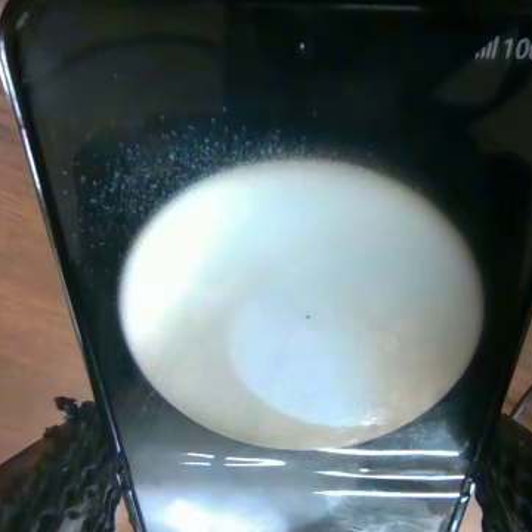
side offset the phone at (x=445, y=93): 0.7 inches right
